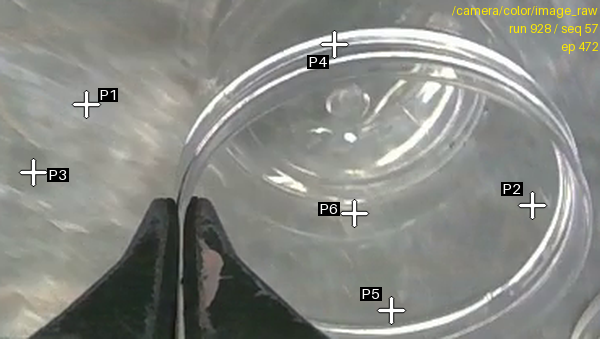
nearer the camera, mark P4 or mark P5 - Mark P4
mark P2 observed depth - 27.4 cm
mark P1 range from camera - 19.7 cm
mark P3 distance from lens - 20.4 cm
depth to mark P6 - 25.2 cm
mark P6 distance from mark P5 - 5.5 cm
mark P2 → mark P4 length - 11.1 cm
